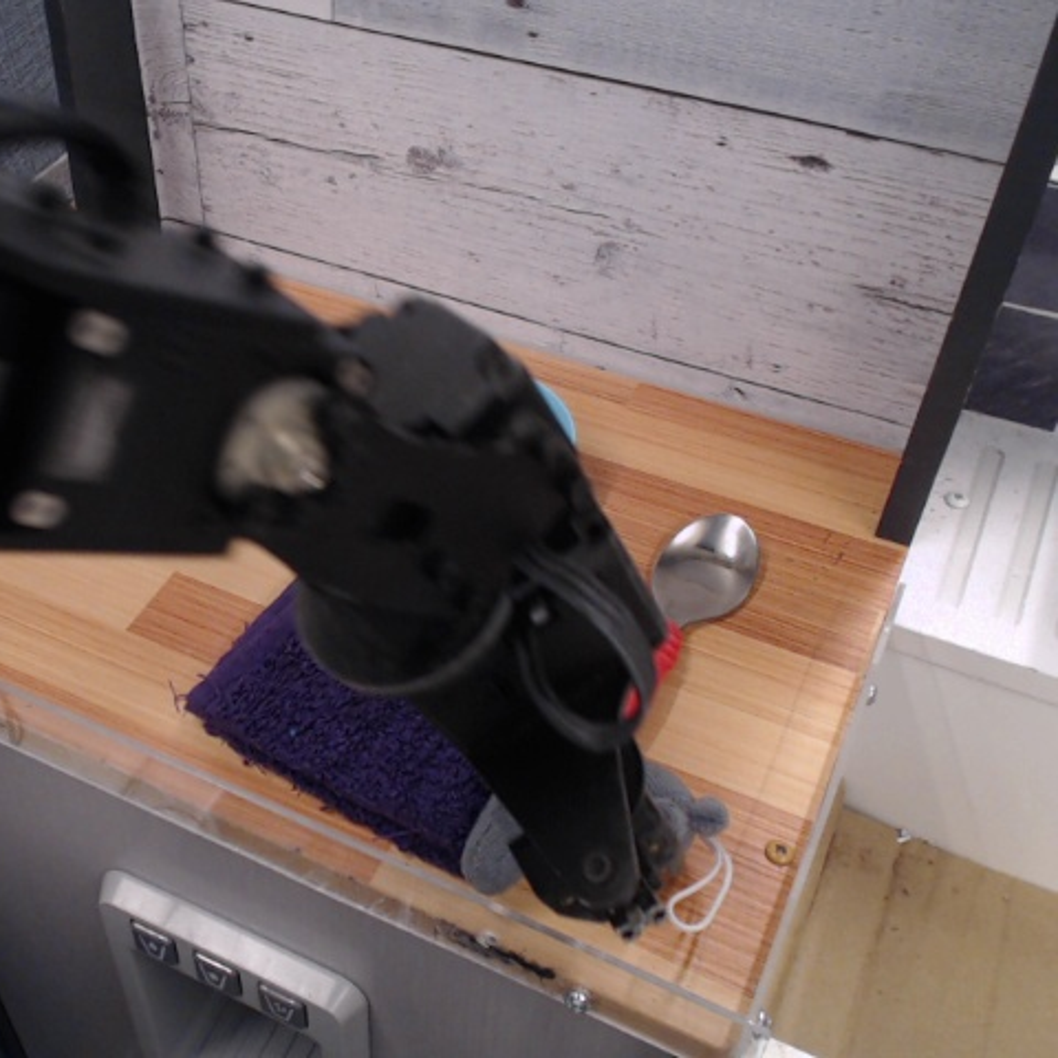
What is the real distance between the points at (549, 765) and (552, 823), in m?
0.011
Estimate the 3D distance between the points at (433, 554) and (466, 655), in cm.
3.1
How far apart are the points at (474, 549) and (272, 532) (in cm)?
4.1
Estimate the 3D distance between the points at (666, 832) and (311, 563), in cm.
11.2
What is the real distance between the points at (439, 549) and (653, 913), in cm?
10.1
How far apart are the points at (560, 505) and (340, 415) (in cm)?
5.5
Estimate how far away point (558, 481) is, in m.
0.205
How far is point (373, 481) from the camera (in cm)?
17.9
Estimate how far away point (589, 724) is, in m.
0.254
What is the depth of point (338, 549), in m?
0.182
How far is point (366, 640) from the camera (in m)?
0.230
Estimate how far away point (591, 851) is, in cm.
24.2
